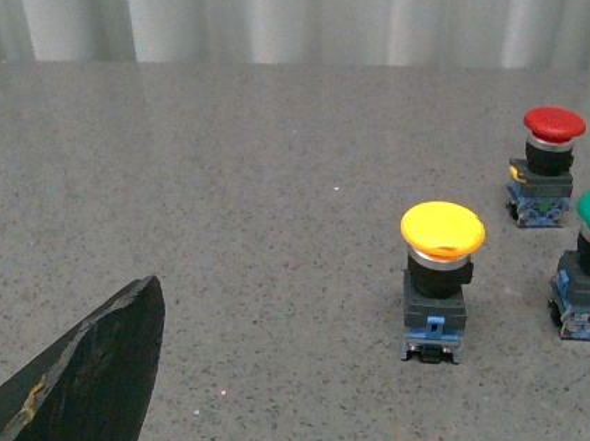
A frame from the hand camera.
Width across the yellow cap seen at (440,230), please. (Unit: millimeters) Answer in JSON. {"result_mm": 38}
